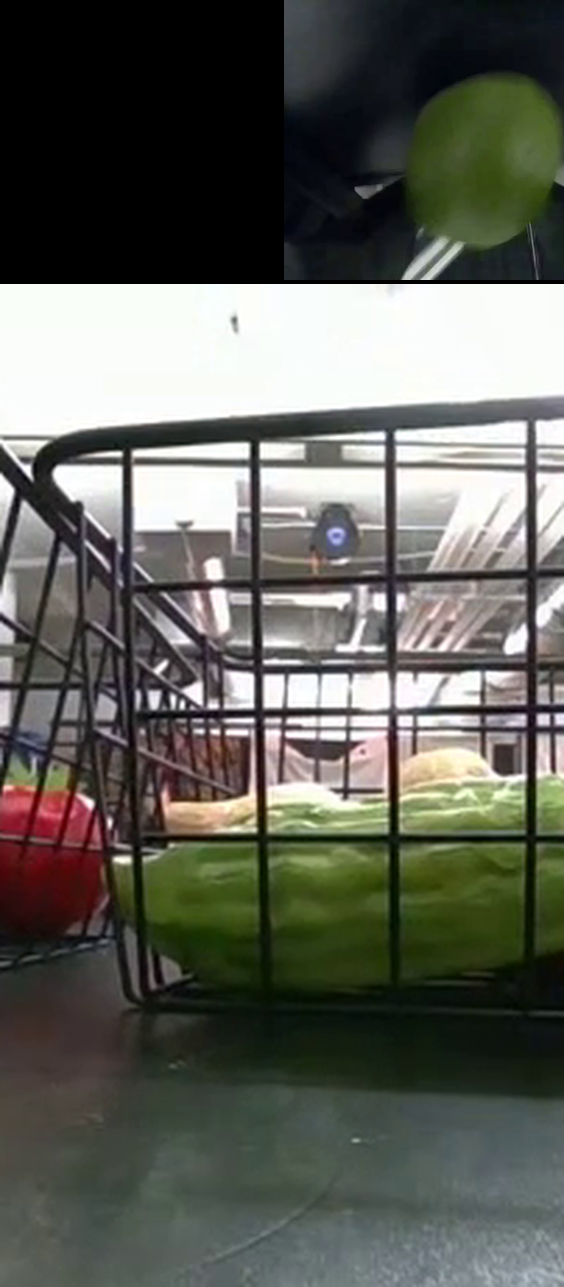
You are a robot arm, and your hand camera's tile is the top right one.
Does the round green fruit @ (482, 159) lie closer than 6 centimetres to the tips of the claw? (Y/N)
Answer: Y
